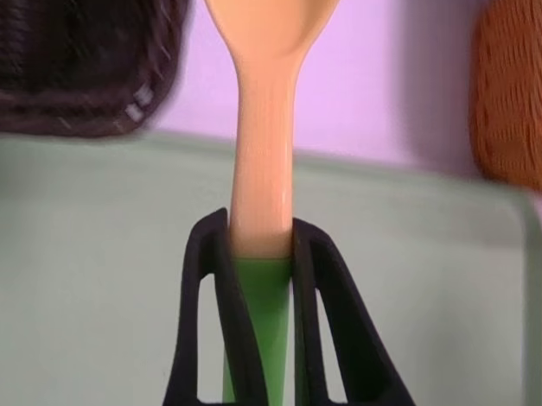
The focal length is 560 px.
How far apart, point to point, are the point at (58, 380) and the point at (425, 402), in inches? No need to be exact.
9
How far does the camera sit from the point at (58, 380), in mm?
266
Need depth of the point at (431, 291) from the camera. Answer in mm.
377
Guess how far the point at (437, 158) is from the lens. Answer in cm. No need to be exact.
40
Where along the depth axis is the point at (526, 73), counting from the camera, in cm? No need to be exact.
34
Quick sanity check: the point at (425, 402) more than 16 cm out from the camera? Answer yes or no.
Yes.
